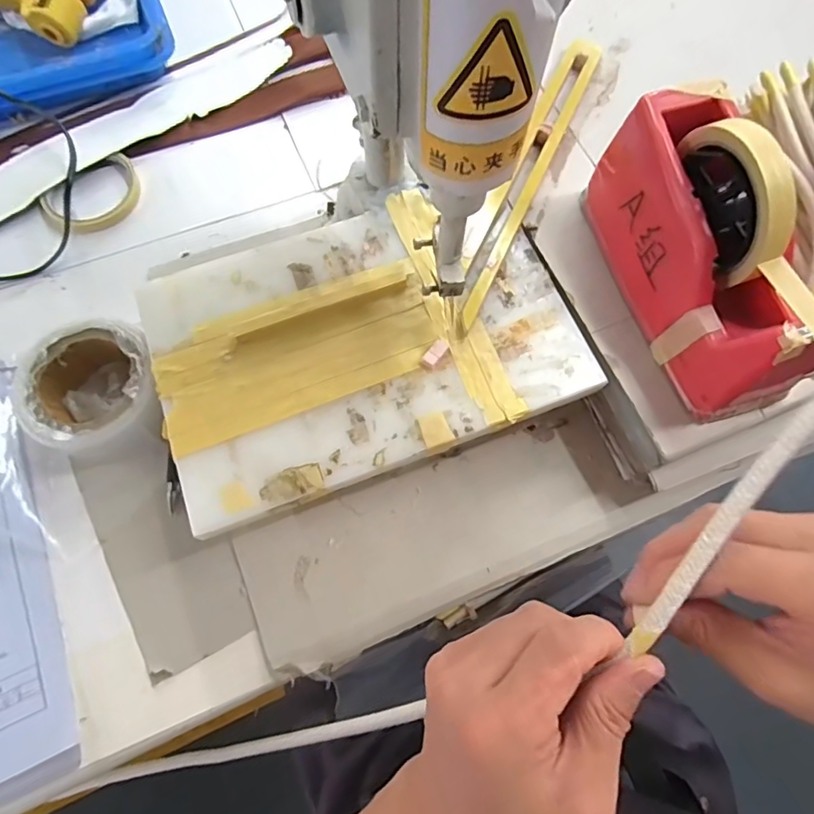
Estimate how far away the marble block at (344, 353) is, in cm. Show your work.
Opposite edges: (168, 442), (561, 298)
Real size: about 30.5 cm
Size in the image = sqrt((561 - 168)^2 + (442 - 298)^2) = 419 px
Focal length: about 520 px
Distance from the camera = focal length * real size / size in the image = 520 * 30.5 / 419 = 37.9 cm
